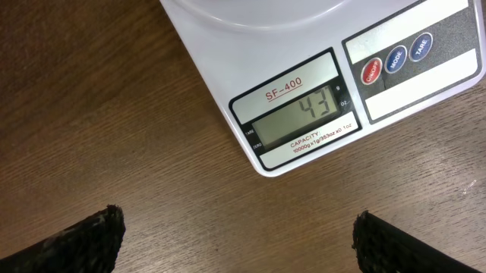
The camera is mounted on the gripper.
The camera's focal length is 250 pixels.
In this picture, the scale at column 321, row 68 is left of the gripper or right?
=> Right, I think.
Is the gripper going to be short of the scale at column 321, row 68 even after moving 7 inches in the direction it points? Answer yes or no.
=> no
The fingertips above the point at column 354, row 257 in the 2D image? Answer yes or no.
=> Yes.
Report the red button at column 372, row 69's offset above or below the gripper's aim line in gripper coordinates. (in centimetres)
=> You'd move 4.5 centimetres up.
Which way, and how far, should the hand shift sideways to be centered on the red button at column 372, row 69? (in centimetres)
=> Roughly 7.6 centimetres right.
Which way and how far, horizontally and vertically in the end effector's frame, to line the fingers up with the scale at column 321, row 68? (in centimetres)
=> Shift 4.6 centimetres right and 4.5 centimetres up.
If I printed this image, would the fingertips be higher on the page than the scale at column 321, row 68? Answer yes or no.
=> No.
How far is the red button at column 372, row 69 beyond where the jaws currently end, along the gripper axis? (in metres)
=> 0.076 metres ahead.
